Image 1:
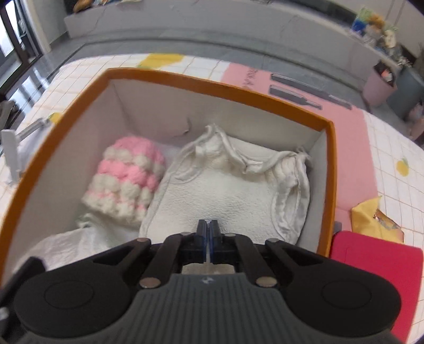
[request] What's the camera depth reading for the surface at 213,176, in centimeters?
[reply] ~14.6cm
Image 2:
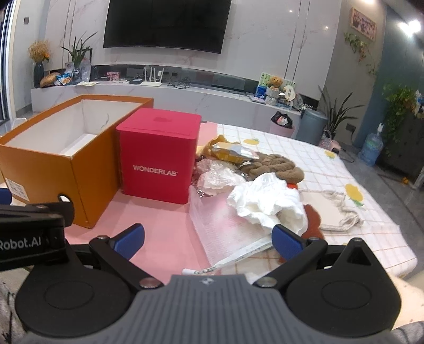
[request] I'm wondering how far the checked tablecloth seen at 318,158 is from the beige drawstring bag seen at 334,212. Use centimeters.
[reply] ~27.3cm
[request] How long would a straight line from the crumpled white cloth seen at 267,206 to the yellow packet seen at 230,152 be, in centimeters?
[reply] ~14.4cm
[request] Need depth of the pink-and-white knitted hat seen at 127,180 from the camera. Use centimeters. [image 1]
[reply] ~17.1cm
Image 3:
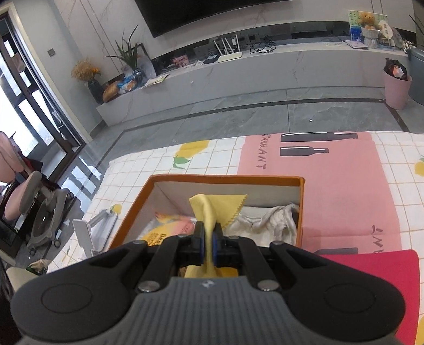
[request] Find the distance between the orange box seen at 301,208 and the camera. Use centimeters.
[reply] ~17.3cm
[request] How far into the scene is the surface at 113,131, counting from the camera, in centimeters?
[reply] ~197.4cm
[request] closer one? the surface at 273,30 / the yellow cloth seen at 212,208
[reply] the yellow cloth seen at 212,208
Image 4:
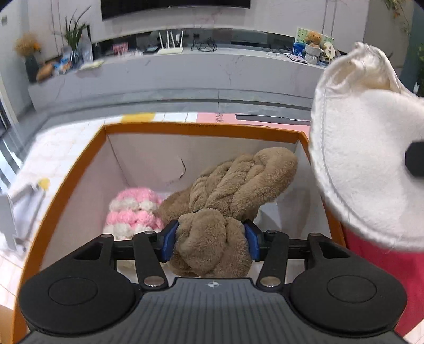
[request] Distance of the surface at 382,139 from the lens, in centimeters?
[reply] ~8.4cm
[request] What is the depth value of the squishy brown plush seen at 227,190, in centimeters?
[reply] ~12.8cm
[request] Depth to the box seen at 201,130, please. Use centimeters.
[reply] ~18.9cm
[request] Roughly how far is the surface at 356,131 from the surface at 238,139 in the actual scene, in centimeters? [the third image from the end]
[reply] ~233.4cm
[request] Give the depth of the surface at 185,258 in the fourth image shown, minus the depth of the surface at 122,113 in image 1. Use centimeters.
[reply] -8.4cm
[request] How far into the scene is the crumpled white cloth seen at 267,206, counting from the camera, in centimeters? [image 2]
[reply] ~23.1cm
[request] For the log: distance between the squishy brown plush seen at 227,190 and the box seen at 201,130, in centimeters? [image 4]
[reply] ~8.4cm
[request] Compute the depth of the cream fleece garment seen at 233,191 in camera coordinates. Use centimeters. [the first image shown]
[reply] ~14.0cm
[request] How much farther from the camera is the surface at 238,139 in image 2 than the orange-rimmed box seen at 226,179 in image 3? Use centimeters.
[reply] 33.7cm
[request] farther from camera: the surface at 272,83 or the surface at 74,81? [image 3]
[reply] the surface at 74,81
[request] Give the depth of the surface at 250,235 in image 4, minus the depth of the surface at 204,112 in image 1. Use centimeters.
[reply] -5.8cm
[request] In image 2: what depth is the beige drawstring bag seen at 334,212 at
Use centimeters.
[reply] ~35.4cm
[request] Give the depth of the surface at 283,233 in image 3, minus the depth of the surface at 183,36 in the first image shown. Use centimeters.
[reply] -92.6cm
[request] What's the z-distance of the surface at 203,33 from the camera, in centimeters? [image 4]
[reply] ~128.6cm
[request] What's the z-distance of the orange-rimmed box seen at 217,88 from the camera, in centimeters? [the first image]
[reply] ~14.7cm
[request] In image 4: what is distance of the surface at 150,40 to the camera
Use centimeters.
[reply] ~128.7cm
